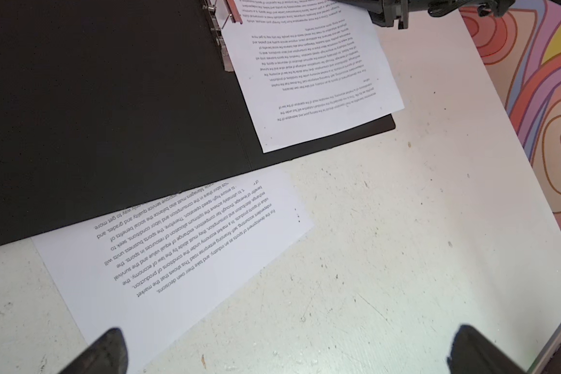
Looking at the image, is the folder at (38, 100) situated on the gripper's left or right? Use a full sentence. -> From the hand's current position, the folder at (38, 100) is to the left.
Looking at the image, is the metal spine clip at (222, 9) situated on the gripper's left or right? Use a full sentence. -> From the hand's current position, the metal spine clip at (222, 9) is to the left.
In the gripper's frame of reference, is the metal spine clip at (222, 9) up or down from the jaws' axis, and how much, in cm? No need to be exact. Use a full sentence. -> The up/down offset of the metal spine clip at (222, 9) from the tool axis, in the gripper's own frame, is 7 cm up.
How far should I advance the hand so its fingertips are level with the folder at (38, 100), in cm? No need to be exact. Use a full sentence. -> For the fingertips to be even with the folder at (38, 100), the arm must advance 19 cm.
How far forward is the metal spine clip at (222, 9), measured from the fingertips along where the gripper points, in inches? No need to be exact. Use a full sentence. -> In the gripper's forward direction, the gap from the tips to the metal spine clip at (222, 9) measures 13 in.
